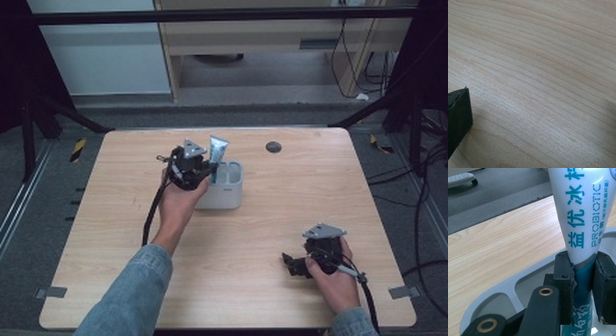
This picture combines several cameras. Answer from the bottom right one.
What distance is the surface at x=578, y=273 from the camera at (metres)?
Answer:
0.088m
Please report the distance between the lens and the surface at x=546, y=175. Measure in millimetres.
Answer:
1715mm
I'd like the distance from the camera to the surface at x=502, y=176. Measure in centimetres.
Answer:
180.3cm
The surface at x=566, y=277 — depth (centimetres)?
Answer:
7.8cm
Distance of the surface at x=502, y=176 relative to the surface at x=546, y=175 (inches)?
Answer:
17.4in
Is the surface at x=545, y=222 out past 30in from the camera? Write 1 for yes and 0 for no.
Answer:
0
